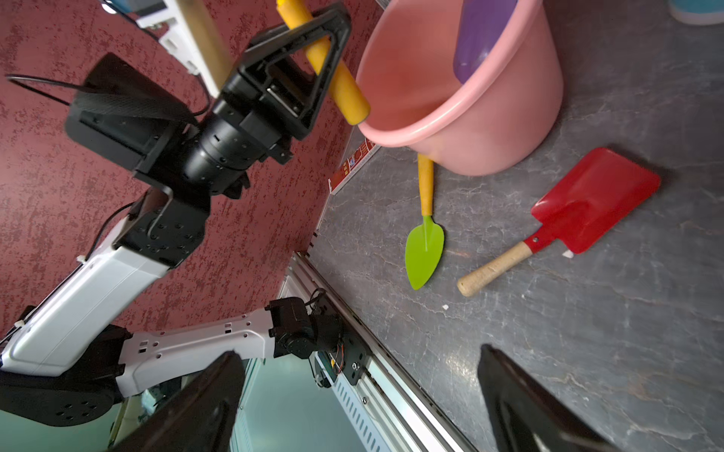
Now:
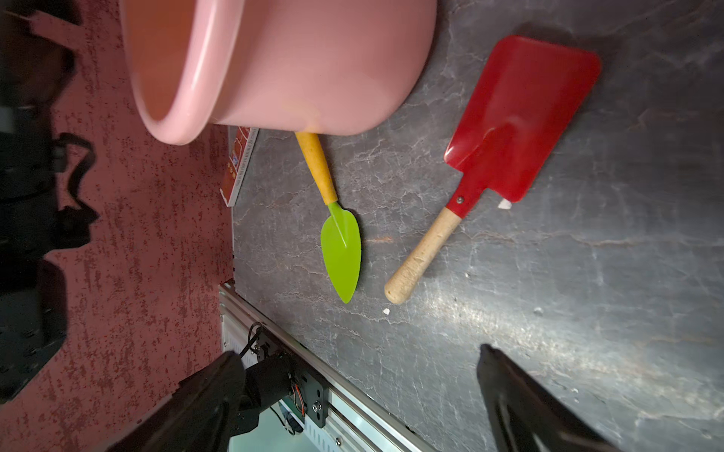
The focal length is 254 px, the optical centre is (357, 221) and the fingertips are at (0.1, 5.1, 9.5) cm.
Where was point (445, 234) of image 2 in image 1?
[517, 259]
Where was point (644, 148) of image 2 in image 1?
[679, 244]
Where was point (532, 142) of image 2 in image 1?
[600, 218]
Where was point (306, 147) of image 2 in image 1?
[423, 170]
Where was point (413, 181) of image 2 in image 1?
[500, 219]
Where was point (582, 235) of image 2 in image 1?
[621, 290]
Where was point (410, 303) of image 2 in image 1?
[468, 305]
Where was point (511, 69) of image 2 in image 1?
[598, 168]
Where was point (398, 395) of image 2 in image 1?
[434, 374]
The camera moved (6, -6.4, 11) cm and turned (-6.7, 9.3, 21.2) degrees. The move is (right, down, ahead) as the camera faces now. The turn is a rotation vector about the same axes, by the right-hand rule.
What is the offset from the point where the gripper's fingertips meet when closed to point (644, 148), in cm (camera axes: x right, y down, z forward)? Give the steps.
Match in image 1: (679, 244)
Lens distortion: small
With the camera's turn undone = (679, 244) rotated by (6.7, -9.3, -21.2) degrees = (579, 119)
Parallax in x = 579 - 644 = -65 px
Pixels from centre = 579 - 357 = 222 px
Depth = (focal length * move right - pixels from centre * move ahead) / parallax = (254 * 6 - 222 * 11) / (-65) = (1524 - 2442) / (-65) = -918 / (-65) = 14.1 cm
Right of the camera ~ 16.0 cm
Down from the camera ~ -3.8 cm
From the fingertips = (right, down, depth) - fingertips = (16.0, -3.8, 14.1) - (0.1, 5.1, 9.5) = (15.9, -8.9, 4.6) cm
Between the fingers? no
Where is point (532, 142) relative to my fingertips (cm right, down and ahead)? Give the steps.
Match in image 1: (600, 218)
Lens distortion: small, but non-square pixels can throw off triangulation
Estimated depth ~ 17.3 cm
Right of the camera ~ 12.0 cm
Down from the camera ~ -5.0 cm
From the fingertips = (right, down, depth) - fingertips = (12.0, -5.0, 17.3) - (0.1, 5.1, 9.5) = (11.9, -10.1, 7.8) cm
Between the fingers? no
